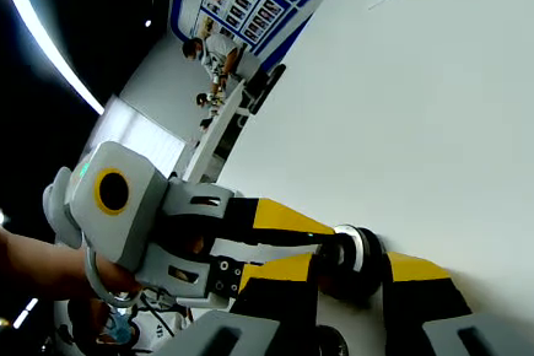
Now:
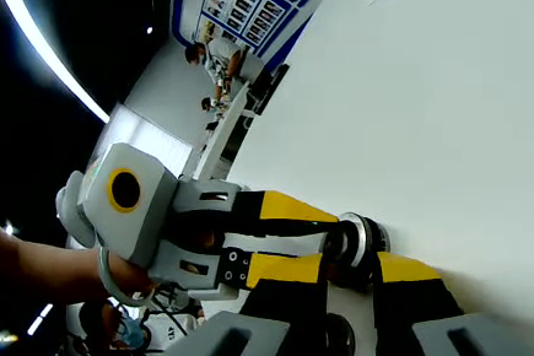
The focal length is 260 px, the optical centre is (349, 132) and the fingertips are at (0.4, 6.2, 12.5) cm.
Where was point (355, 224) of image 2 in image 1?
[352, 236]
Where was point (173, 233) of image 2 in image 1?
[162, 237]
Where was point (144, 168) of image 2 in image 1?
[133, 169]
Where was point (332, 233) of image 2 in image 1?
[327, 245]
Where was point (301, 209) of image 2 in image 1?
[296, 219]
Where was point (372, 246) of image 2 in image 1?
[371, 257]
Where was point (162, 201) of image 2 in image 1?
[151, 204]
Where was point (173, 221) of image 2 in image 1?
[162, 223]
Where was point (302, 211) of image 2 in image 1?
[297, 222]
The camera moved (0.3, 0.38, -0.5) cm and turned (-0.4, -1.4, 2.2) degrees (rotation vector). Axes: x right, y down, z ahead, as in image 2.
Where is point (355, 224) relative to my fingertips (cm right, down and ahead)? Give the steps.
Match in image 1: (352, 236)
Lens distortion: too large to triangulate
Depth ≈ 13.3 cm
Right of the camera ≈ 0.3 cm
Down from the camera ≈ 4.9 cm
Offset = (right, down, depth) - fingertips = (0.3, 4.9, 13.3) - (0.4, 6.2, 12.5) = (-0.1, -1.3, 0.8) cm
Would the fingertips close on that exact spot? maybe
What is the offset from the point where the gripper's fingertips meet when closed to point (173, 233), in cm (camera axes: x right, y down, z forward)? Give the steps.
Match in image 1: (162, 237)
Lens distortion: too large to triangulate
Depth ≈ 14.3 cm
Right of the camera ≈ -12.5 cm
Down from the camera ≈ 7.2 cm
Offset = (right, down, depth) - fingertips = (-12.5, 7.2, 14.3) - (0.4, 6.2, 12.5) = (-12.9, 1.0, 1.8) cm
Would the fingertips close on that exact spot? no
